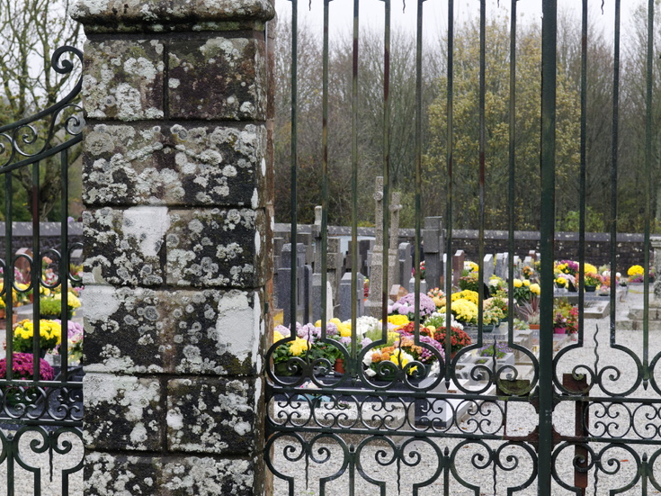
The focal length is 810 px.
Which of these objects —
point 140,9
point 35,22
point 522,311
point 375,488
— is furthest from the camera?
point 35,22

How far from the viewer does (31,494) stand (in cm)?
547

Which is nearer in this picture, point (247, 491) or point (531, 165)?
point (247, 491)

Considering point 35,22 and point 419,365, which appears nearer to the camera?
point 419,365

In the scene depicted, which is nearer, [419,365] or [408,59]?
[419,365]

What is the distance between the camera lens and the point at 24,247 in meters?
19.4

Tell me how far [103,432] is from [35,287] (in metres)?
0.70

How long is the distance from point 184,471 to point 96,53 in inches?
68.9

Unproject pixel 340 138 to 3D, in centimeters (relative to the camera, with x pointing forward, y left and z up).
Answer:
(2480, -30, 336)

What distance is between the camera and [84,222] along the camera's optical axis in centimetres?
335

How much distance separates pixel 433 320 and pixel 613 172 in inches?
234

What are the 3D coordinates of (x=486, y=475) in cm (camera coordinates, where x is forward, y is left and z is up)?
(593, -114, -166)

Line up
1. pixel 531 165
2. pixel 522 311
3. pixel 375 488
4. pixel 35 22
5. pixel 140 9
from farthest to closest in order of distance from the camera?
pixel 531 165 > pixel 35 22 > pixel 522 311 > pixel 375 488 > pixel 140 9

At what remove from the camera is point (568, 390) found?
338 cm

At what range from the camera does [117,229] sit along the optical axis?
10.9 feet

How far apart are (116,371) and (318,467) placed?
9.79 ft

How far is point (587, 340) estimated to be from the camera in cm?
1203

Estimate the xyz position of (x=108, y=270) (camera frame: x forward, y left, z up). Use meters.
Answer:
(3.33, 0.91, -0.09)

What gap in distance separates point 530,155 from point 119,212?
810 inches

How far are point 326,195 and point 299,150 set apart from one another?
22.9 metres

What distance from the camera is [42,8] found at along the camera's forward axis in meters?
20.2

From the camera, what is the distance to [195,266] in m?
3.27

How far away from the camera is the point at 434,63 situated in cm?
2413
